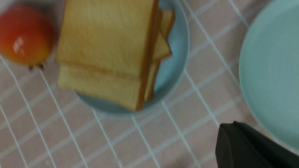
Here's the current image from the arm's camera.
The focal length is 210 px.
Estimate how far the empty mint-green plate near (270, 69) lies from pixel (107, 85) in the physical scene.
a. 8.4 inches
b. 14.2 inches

a

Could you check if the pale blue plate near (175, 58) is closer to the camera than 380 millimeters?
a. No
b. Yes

b

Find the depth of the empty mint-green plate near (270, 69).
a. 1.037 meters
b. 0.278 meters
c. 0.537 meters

b

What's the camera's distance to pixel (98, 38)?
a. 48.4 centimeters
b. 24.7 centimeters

b

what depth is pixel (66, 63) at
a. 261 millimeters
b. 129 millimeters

a

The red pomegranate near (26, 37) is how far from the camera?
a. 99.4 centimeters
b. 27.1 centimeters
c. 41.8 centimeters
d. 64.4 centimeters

b

